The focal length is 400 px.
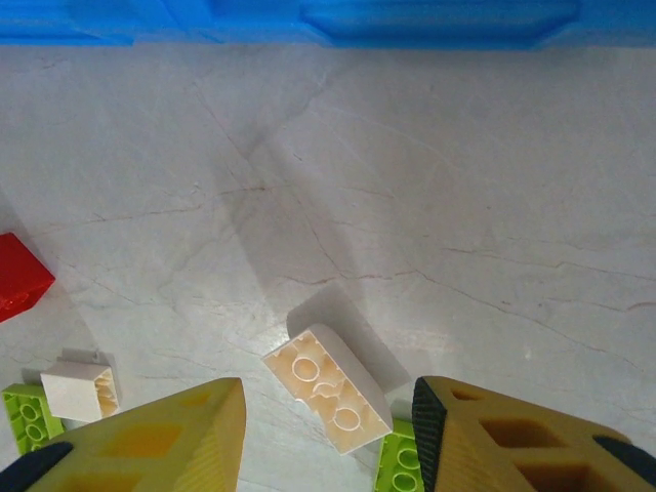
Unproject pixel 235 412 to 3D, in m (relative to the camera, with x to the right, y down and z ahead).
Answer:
(-0.018, 0.035, 0.084)

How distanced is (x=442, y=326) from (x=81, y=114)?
210 mm

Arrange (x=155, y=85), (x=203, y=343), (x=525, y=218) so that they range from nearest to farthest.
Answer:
(x=525, y=218) → (x=155, y=85) → (x=203, y=343)

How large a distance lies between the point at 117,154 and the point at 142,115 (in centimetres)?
2.6

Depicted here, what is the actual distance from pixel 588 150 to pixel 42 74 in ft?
0.844

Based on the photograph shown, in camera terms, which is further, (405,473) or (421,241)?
(405,473)

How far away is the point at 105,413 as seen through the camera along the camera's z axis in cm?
24.8

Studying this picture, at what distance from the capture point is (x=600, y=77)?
0.494ft

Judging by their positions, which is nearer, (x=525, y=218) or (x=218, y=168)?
(x=525, y=218)

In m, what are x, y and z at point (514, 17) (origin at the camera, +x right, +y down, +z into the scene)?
(0.054, -0.065, 0.112)

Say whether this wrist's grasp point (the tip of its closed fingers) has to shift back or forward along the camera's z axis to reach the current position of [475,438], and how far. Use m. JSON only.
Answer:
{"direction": "back", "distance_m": 0.029}

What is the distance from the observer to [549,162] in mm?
163

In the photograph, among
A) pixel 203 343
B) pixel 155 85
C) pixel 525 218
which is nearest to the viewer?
pixel 525 218

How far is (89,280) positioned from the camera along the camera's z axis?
23.5 centimetres

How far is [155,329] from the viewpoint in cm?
23.4

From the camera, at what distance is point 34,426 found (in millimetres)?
265

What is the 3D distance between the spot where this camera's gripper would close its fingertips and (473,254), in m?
0.114

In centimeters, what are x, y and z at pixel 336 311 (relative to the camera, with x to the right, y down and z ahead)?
(0.7, 3.2, 20.4)

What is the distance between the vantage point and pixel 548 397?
191 millimetres

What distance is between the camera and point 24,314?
10.04 inches

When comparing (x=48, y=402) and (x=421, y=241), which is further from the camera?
(x=48, y=402)

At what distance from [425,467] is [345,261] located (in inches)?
4.62

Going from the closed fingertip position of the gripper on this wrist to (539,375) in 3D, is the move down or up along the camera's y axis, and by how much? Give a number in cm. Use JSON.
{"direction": "down", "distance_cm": 2.6}

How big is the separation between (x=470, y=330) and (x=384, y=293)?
0.044 m

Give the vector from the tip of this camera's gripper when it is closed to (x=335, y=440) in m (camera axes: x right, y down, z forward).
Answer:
(0.005, 0.061, 0.107)

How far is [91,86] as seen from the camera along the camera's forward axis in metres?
0.199

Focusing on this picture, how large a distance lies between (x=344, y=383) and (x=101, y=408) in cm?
16.0
